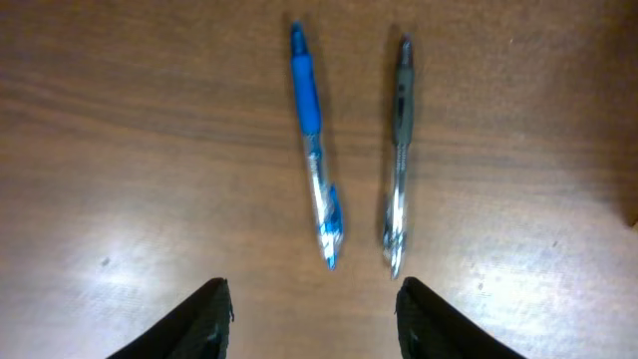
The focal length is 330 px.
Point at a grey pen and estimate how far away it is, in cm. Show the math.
Pixel: (395, 228)
Edges: (391, 278), (410, 38)
Size in pixels = sqrt((410 - 391)**2 + (278 - 38)**2) = 241 px
Actual size ~ 14.5 cm
Depth = focal length * actual size / size in pixels = 330 * 14.5 / 241 = 19.9 cm
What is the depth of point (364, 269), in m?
0.212
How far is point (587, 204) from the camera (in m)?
0.197
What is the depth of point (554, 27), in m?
0.168
